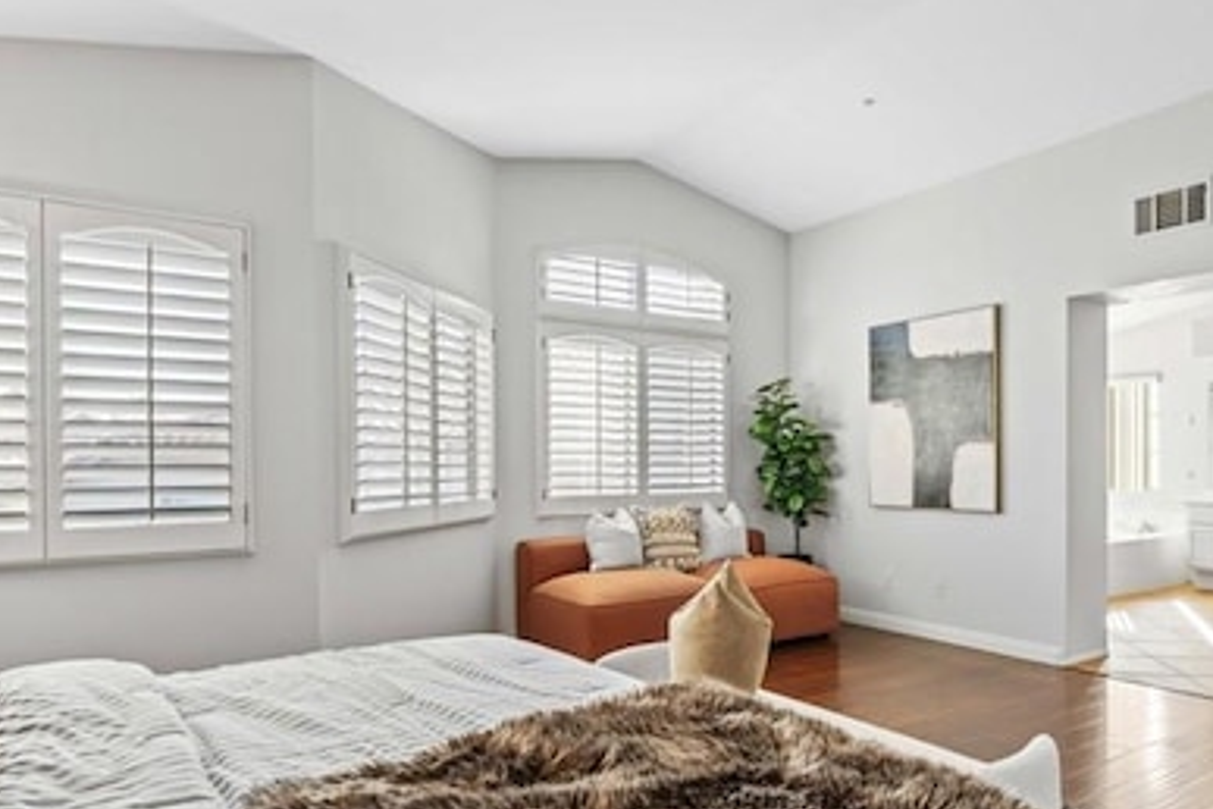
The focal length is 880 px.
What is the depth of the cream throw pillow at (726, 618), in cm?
240.0
